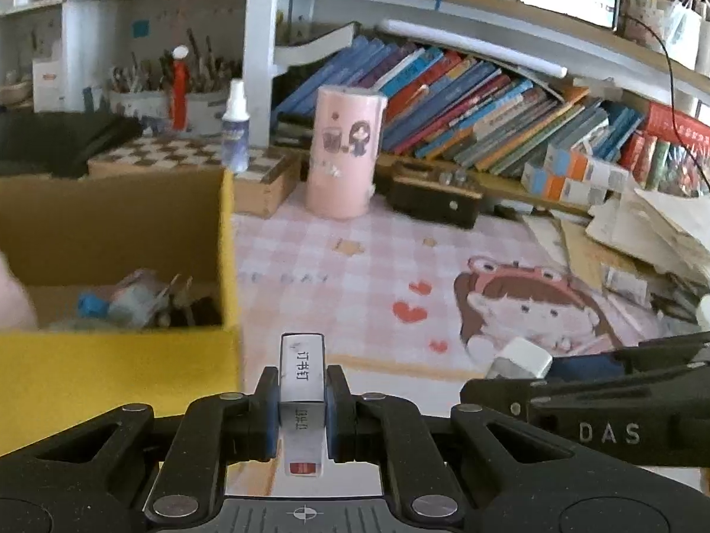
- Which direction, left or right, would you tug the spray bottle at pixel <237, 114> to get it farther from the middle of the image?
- left
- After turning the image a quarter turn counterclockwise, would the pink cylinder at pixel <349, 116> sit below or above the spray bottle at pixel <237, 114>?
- above
